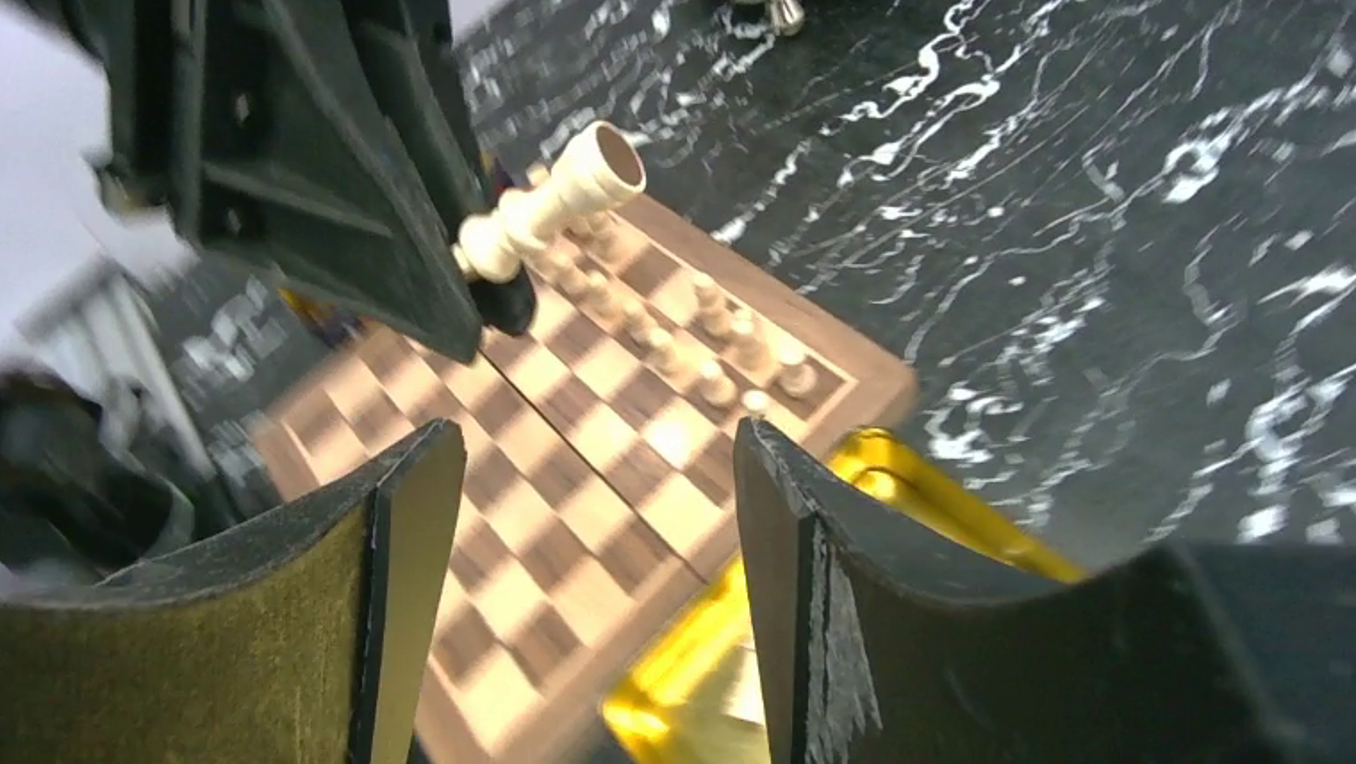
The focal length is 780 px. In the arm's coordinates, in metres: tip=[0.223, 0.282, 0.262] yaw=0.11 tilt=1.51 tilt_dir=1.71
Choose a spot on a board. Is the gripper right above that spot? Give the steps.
Board: at (598, 531)
Where the gripper would land: (821, 693)
Gap right in the picture ≈ -0.092 m
Gap up in the picture ≈ 0.077 m
Picture right, in the arm's axes = (cos(yaw), sin(yaw)) = (cos(0.11), sin(0.11)) = (0.994, 0.110)
Picture up, in the arm's axes = (-sin(yaw), cos(yaw)) = (-0.110, 0.994)
Move = gap right × picture right + gap up × picture up = -0.092 × (0.994, 0.110) + 0.077 × (-0.110, 0.994) = (-0.100, 0.066) m
Goal = tip + move = (0.223, 0.282) + (-0.100, 0.066) = (0.123, 0.348) m
Distance to move = √((-0.100)² + 0.066²) = 0.120 m
Lined up (within 0.02 m)? 0.120 ≥ 0.02, so no
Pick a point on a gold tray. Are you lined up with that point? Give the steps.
Gold tray: at (682, 711)
Where the gripper would land: (821, 693)
Gap right in the picture ≈ -0.061 m
Gap up in the picture ≈ -0.003 m
Picture right, in the arm's axes = (cos(yaw), sin(yaw)) = (cos(0.11), sin(0.11)) = (0.994, 0.110)
Picture up, in the arm's axes = (-sin(yaw), cos(yaw)) = (-0.110, 0.994)
Move = gap right × picture right + gap up × picture up = -0.061 × (0.994, 0.110) + (-0.003) × (-0.110, 0.994) = (-0.060, -0.010) m
Goal = tip + move = (0.223, 0.282) + (-0.060, -0.010) = (0.163, 0.272) m
Distance to move = √((-0.060)² + (-0.010)²) = 0.061 m
Lined up (within 0.02 m)? 0.061 ≥ 0.02, so no
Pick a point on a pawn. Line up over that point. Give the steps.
Pawn: at (714, 388)
Where the gripper would land: (821, 693)
Gap right in the picture ≈ -0.025 m
Gap up in the picture ≈ 0.137 m
Picture right, in the arm's axes = (cos(yaw), sin(yaw)) = (cos(0.11), sin(0.11)) = (0.994, 0.110)
Picture up, in the arm's axes = (-sin(yaw), cos(yaw)) = (-0.110, 0.994)
Move = gap right × picture right + gap up × picture up = -0.025 × (0.994, 0.110) + 0.137 × (-0.110, 0.994) = (-0.040, 0.133) m
Goal = tip + move = (0.223, 0.282) + (-0.040, 0.133) = (0.183, 0.415) m
Distance to move = √((-0.040)² + 0.133²) = 0.139 m
Already lined up (within 0.02 m)? 0.139 ≥ 0.02, so no
